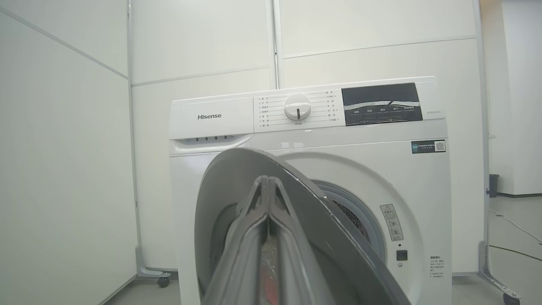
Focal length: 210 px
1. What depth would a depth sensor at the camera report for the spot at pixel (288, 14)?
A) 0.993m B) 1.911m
A
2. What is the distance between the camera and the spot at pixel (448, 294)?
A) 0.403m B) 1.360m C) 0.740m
A
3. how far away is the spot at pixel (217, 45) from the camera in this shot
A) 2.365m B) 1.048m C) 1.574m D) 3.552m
B
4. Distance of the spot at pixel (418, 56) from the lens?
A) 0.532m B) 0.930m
B
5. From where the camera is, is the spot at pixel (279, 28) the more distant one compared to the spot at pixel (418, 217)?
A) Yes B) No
A
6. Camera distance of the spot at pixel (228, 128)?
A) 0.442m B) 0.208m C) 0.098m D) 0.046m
A
